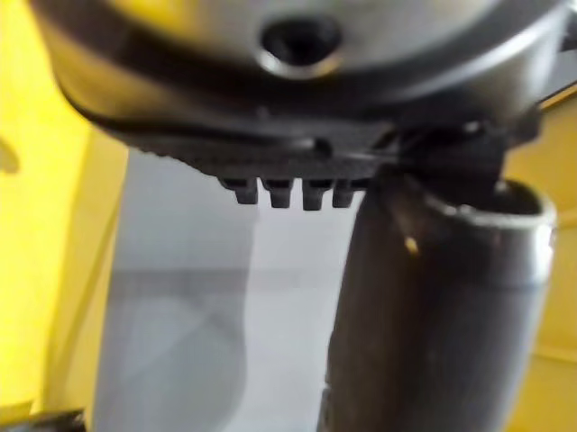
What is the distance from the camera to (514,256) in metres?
0.037

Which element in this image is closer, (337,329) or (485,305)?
(485,305)

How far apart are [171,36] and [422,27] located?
0.033m

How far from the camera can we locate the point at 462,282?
41 millimetres

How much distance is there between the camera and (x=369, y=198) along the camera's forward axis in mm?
61

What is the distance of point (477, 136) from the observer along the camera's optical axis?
0.164 ft

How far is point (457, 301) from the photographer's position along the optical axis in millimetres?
42

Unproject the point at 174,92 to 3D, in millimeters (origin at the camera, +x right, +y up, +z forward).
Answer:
(-18, 20, 39)

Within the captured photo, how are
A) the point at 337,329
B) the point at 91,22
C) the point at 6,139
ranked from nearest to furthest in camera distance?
the point at 91,22, the point at 337,329, the point at 6,139

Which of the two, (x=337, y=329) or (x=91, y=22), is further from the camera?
(x=337, y=329)

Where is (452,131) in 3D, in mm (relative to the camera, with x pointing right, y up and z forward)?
(27, 18, 49)

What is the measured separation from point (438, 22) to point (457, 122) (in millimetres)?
17

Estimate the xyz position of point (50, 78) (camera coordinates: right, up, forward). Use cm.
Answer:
(-25.7, 15.5, 26.8)

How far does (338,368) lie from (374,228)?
0.036 metres

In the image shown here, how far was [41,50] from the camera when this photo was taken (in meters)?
0.249

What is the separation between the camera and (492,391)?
45 mm

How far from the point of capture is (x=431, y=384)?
0.160 feet

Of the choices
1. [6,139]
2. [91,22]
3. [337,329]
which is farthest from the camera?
[6,139]

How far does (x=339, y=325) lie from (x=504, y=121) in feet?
0.172

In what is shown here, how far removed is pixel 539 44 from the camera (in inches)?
1.32

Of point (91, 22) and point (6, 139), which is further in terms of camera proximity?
point (6, 139)

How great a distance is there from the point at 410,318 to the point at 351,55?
0.143ft
